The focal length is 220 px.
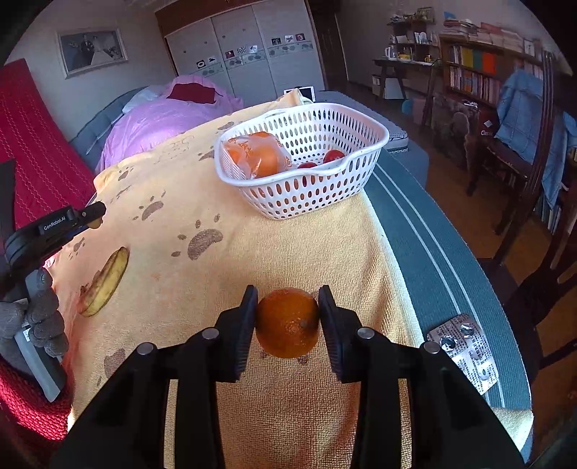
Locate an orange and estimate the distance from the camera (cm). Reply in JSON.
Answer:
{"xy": [287, 327], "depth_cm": 10.1}

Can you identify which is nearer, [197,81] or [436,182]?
[436,182]

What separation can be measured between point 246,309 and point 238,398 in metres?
0.08

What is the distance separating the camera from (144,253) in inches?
9.69

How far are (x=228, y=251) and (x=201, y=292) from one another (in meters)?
0.05

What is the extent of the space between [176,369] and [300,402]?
0.09 metres

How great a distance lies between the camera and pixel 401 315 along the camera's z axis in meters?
0.14

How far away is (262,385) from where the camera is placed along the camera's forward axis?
12.4 cm

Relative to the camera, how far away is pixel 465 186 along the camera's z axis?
1.16 metres

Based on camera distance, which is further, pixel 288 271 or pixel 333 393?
pixel 288 271

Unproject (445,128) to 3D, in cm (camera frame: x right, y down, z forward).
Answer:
(132.3, -89.7, 132.8)

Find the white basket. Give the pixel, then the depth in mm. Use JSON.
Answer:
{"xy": [307, 195], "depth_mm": 187}

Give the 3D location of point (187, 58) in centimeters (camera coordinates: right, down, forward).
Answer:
(-165.8, -299.9, 254.8)

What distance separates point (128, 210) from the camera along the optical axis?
33.4 centimetres

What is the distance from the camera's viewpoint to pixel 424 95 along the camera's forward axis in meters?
1.96

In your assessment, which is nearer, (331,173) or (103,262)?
(331,173)

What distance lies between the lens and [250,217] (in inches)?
9.55

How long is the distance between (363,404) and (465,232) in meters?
1.31

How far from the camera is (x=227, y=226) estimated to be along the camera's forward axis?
0.790ft

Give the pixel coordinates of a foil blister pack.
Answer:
(465, 348)
